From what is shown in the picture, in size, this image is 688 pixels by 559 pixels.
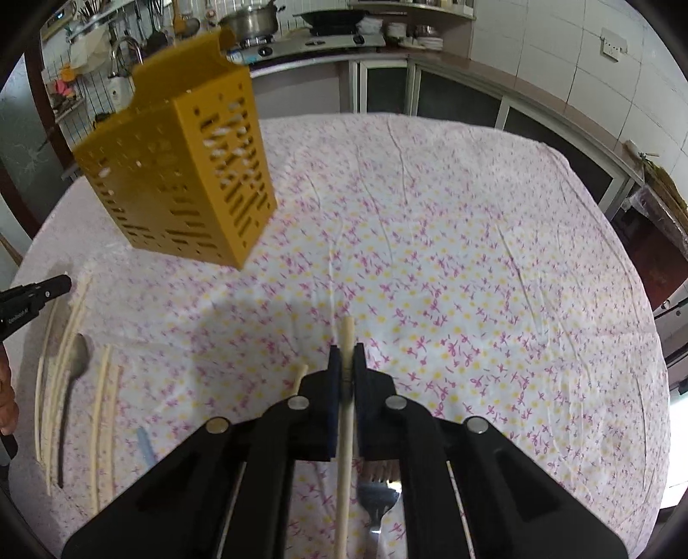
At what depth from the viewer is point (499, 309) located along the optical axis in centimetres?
16.2

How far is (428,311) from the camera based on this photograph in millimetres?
164

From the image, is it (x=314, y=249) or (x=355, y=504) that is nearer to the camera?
(x=355, y=504)

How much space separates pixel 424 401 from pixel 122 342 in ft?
0.741

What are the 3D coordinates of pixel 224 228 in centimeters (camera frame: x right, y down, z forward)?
(-8.0, -3.6, 16.0)

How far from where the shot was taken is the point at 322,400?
78 millimetres

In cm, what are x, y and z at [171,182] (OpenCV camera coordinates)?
(-10.6, -6.1, 12.9)

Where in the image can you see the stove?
[318, 43]

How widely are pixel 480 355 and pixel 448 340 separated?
0.078 feet

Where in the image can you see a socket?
[614,43]

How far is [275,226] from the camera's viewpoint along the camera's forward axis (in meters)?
0.214

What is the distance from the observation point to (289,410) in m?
0.069

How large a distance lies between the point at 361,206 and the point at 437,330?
123mm

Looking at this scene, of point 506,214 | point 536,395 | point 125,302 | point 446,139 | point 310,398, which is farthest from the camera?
point 446,139

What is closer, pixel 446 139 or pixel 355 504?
pixel 355 504

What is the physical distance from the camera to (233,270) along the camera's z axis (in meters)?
0.191

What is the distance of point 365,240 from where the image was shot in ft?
0.656

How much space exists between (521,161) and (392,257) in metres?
0.271

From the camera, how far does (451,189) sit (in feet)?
0.769
